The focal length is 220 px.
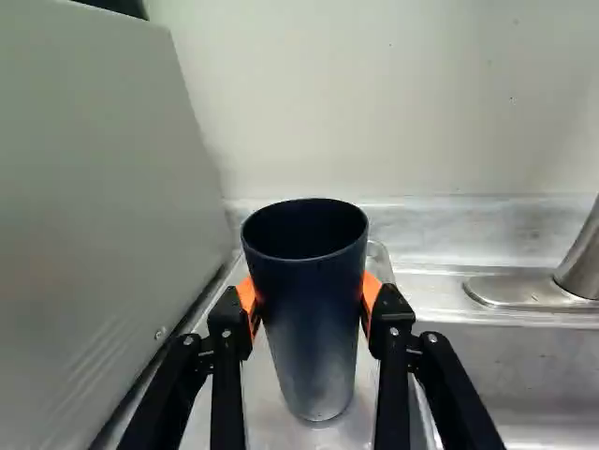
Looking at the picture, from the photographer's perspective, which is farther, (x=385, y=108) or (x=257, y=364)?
(x=385, y=108)

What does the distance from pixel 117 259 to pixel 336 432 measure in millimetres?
230

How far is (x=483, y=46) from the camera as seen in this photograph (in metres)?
0.251

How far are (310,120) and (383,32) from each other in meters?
0.130

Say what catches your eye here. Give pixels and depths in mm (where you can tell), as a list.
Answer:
- microwave [104, 234]: 177 mm
- clear tray [270, 412]
- pale wall [374, 104]: 300 mm
- faucet [585, 258]

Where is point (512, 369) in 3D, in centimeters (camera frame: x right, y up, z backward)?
(26.4, -17.6, -28.3)

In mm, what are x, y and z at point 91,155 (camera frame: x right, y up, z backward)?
(-165, 60, -166)

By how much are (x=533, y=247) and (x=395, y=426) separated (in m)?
0.400

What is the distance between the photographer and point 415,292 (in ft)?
1.018

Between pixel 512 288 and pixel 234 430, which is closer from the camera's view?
pixel 234 430

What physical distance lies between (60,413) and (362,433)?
0.716 feet

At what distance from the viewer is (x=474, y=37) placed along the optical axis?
9.78 inches

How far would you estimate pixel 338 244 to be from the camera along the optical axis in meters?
0.160

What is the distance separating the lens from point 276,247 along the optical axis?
16.2 cm

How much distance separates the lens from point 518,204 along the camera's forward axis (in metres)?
0.313

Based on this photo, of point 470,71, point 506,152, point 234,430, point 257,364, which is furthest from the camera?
point 506,152

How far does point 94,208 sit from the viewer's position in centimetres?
17.0

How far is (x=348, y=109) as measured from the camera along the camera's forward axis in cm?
30.8
